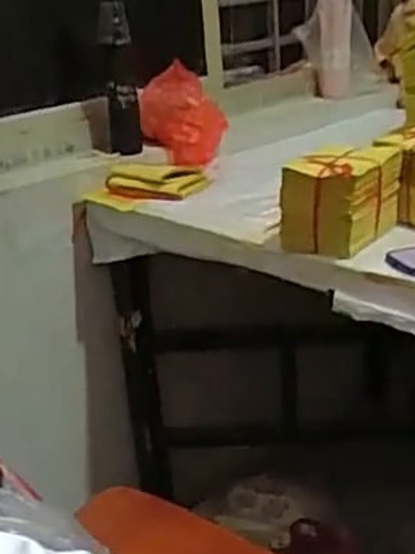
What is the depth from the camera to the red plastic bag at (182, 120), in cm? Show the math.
Edge pixels: (146, 84), (216, 155)
Actual span across the view ~ 21.6 cm
Span in the image = sqrt((216 - 146)**2 + (155 - 84)**2) = 100 px
Focal length ~ 770 px
Depth = focal length * actual span / span in the image = 770 * 21.6 / 100 = 166.3 cm
